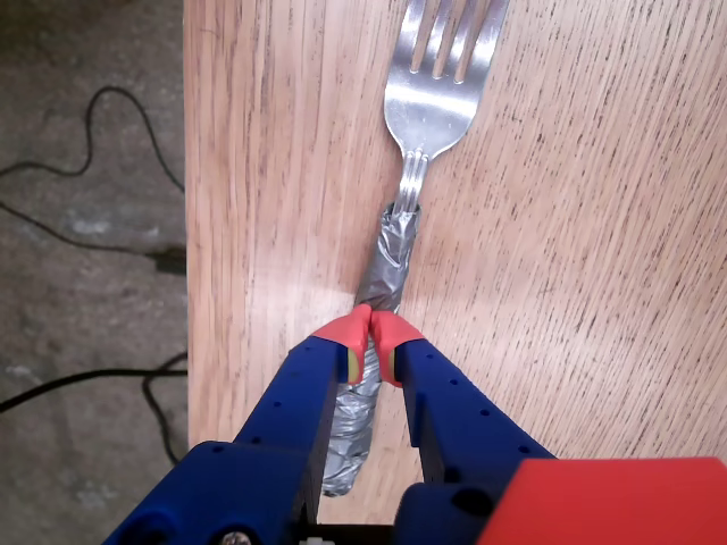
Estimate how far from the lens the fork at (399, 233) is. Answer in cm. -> It's about 19.4 cm away.
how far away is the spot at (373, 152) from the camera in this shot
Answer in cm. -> Maybe 19.4 cm.
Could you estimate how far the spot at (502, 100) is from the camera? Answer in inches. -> It's 7.4 in away.
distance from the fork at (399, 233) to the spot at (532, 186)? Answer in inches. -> I get 1.5 in.
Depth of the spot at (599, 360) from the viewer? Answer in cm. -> The spot at (599, 360) sits about 23.1 cm away.
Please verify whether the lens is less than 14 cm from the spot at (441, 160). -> No
